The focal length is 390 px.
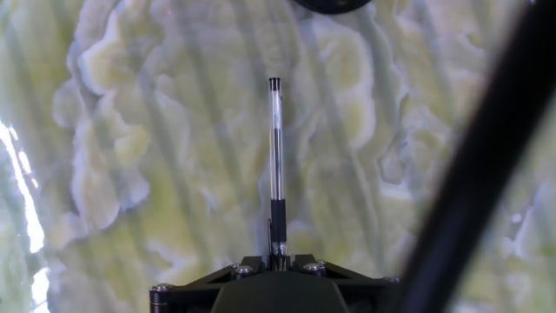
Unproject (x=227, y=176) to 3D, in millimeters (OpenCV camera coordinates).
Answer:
(-39, 10, 281)

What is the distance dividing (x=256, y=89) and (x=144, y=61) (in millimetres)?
81

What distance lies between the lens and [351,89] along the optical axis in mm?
277

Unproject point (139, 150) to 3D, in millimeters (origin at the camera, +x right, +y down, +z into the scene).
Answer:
(-101, -8, 280)

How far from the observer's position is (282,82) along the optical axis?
277 mm

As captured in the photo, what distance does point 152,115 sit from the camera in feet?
0.91

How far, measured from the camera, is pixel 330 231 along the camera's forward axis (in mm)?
284

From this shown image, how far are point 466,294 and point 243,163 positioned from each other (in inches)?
7.37

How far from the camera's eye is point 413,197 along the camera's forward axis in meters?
0.28

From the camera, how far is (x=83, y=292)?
0.942ft

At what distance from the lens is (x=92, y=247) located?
285 millimetres

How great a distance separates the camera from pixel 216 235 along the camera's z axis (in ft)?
0.93

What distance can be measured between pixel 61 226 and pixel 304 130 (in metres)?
0.19

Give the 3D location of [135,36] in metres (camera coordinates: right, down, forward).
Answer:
(-0.102, -0.088, 0.275)

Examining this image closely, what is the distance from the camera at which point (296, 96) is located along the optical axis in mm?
278

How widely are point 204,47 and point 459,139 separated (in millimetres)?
191

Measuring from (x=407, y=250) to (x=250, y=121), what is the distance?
0.15 meters
